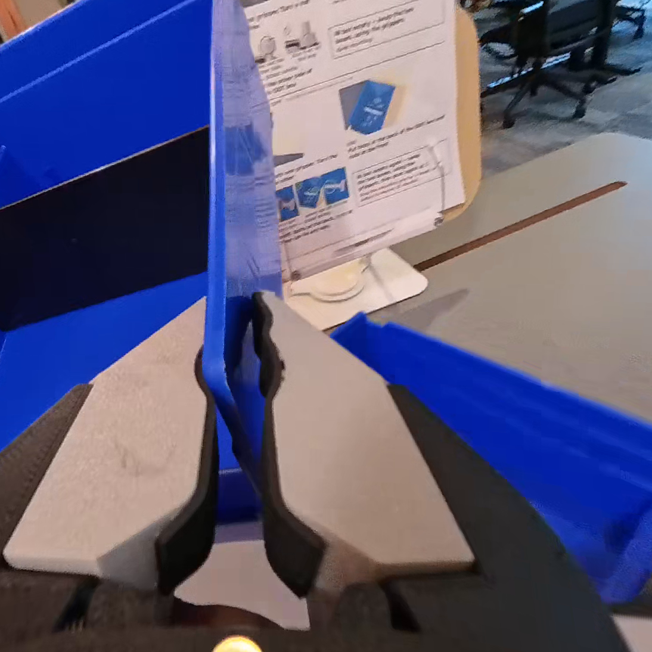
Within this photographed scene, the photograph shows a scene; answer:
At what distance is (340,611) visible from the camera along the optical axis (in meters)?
0.059

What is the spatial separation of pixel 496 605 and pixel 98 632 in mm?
48

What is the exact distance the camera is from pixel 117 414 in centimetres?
8.1

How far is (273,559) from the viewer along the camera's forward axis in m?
0.076

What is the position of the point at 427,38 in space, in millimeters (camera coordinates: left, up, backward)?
(-97, 302, -542)

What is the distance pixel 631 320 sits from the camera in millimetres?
627

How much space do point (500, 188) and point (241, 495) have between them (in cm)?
89.8

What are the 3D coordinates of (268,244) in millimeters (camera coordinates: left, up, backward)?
(26, 33, -196)

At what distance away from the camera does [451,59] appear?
0.563m

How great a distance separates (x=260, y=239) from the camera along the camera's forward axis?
177mm

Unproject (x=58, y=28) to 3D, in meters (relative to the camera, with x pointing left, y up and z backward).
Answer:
(0.161, 0.177, -0.265)

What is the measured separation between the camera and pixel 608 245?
751 millimetres

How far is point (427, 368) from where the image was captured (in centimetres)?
45.5

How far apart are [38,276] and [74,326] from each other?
0.034m

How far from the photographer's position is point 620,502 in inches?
15.37
